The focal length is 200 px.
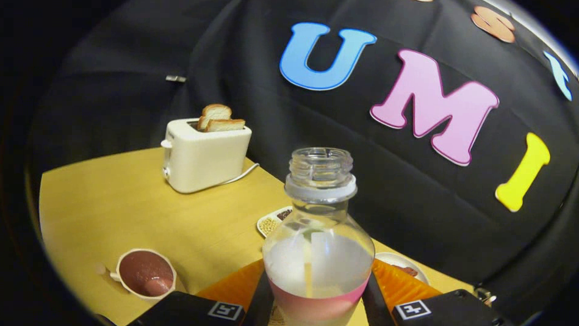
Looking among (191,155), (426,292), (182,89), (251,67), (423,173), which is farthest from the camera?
(182,89)

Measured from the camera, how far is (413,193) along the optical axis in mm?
519

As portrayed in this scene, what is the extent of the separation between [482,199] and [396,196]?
314mm

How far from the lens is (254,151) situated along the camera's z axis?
2.544 ft

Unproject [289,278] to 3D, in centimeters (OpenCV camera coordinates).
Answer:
(-0.2, 6.6, 8.6)

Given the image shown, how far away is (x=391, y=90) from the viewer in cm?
50.6

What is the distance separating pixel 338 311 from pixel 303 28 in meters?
0.869

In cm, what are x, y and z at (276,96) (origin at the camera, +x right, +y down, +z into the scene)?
(-5.5, -27.6, 69.4)

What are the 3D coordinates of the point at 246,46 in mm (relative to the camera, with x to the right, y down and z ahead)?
(-216, -596, 732)

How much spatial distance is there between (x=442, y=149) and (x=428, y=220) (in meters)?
0.266

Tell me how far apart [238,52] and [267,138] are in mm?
504

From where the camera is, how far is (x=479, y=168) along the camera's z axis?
1.321 feet

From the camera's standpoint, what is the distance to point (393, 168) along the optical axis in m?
0.541

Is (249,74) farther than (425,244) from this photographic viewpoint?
Yes

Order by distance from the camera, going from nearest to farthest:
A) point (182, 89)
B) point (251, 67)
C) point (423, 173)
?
1. point (423, 173)
2. point (251, 67)
3. point (182, 89)

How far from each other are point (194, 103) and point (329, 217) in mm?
1049

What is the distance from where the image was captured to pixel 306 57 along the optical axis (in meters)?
0.616

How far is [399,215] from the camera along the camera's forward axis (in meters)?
0.549

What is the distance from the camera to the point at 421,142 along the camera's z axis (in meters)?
0.488

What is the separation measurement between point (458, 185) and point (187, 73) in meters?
1.326

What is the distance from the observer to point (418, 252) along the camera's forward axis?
524 millimetres

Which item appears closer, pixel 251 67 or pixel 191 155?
pixel 191 155

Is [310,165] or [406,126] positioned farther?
[406,126]
